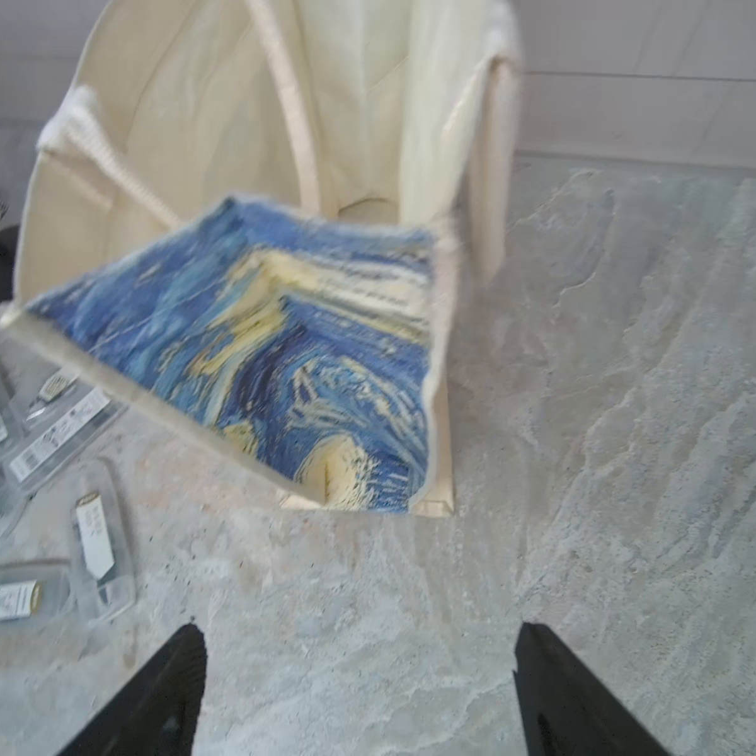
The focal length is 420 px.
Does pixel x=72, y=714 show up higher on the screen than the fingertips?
no

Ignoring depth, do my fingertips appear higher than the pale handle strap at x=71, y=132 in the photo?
no

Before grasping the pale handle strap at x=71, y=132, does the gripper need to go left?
yes

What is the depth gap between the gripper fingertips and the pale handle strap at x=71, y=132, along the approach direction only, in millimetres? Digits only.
136

